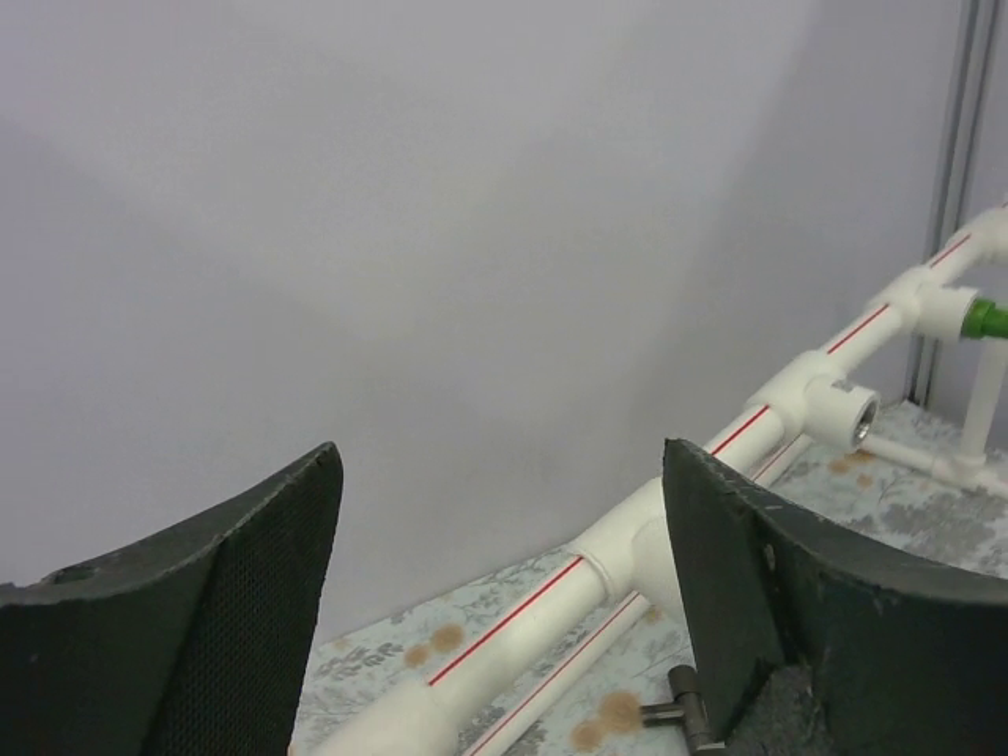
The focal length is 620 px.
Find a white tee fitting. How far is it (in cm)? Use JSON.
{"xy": [810, 394], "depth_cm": 34.5}
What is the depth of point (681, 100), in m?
0.635
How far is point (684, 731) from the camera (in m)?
0.567
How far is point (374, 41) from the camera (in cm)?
51.6
